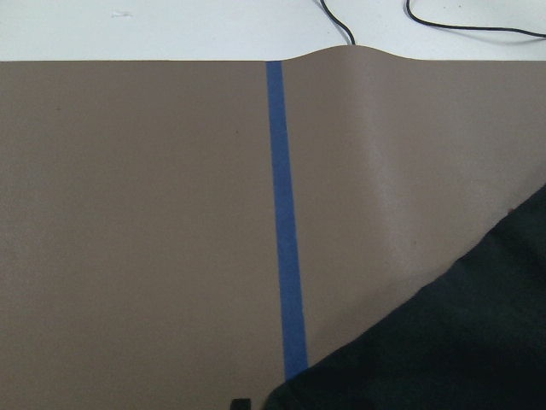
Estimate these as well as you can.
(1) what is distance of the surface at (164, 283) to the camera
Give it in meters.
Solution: 0.19
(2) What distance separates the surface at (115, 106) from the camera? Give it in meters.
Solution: 0.24
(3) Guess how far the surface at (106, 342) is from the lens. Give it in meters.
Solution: 0.17
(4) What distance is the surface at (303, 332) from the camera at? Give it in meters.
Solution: 0.18
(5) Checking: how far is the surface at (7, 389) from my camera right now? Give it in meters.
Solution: 0.16
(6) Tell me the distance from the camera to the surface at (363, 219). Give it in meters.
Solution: 0.21
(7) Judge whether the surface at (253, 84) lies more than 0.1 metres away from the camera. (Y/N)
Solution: Y
